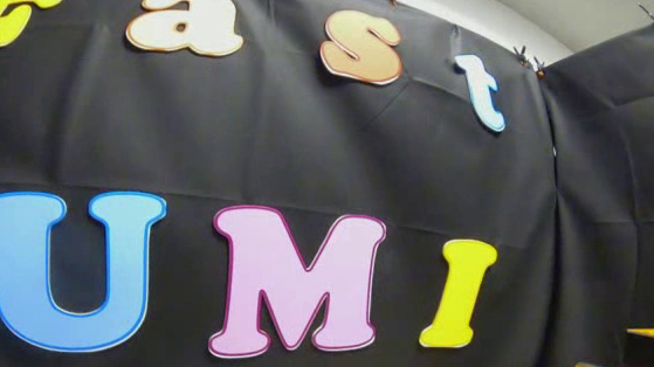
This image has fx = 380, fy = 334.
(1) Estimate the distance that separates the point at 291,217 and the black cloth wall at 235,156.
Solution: 16.4 centimetres.
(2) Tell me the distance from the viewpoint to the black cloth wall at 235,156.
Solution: 66.5 centimetres.
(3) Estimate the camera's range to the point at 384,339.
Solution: 72.3 centimetres.
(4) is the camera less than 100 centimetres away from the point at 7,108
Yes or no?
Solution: Yes.
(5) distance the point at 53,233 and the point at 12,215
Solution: 8.8 centimetres.
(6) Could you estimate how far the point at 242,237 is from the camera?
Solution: 63.4 centimetres.
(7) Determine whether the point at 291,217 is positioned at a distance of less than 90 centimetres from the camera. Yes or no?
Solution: Yes.
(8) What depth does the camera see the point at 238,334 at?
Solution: 59.9 centimetres.
